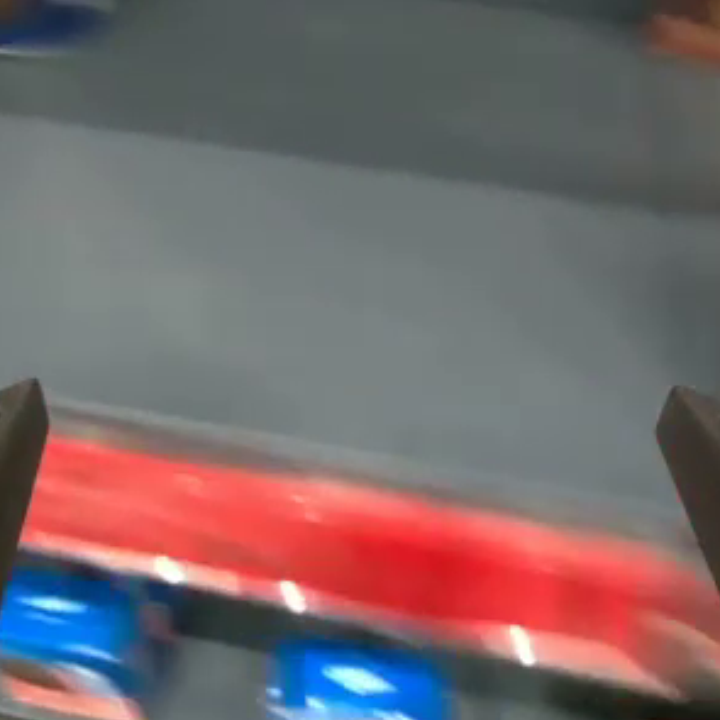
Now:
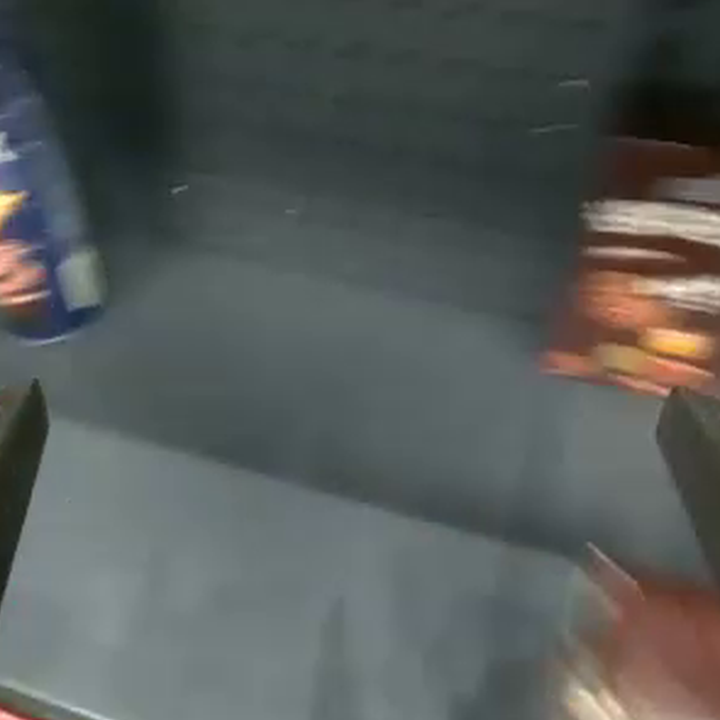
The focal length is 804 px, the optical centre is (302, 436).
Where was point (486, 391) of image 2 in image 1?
[590, 79]
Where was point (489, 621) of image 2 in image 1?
[670, 289]
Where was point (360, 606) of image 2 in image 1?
[504, 284]
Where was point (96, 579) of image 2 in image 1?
[146, 278]
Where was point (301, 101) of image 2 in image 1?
out of view
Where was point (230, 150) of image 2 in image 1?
out of view
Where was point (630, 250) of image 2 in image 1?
out of view
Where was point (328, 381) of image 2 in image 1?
[397, 78]
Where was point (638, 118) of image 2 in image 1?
out of view
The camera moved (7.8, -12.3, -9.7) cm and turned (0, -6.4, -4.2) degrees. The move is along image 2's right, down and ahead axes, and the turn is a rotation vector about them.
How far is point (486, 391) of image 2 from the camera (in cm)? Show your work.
Match in image 1: (590, 79)
Lens distortion: small
Corrected for the turn = (590, 79) rotated by (0, 6.4, 4.2) degrees = (723, 88)
Shift in y = 88 - 391 = -303 px
Pixels from centre = 88 - 436 = -348 px
Depth = (focal length * move down - pixels from centre * move ahead) / shift = (804 * (-12.3) - (-348) * (-9.7)) / (-303) = (-9889.2 - 3375.6) / (-303) = -13264.8 / (-303) = 43.8 cm
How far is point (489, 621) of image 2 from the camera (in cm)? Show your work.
Match in image 1: (670, 289)
Lens distortion: small
Corrected for the turn = (670, 289) rotated by (0, 6.4, 4.2) degrees = (796, 312)
Shift in y = 312 - 621 = -309 px
Pixels from centre = 312 - 436 = -124 px
Depth = (focal length * move down - pixels from centre * move ahead) / shift = (804 * (-12.3) - (-124) * (-9.7)) / (-309) = (-9889.2 - 1202.8) / (-309) = -11092 / (-309) = 35.9 cm
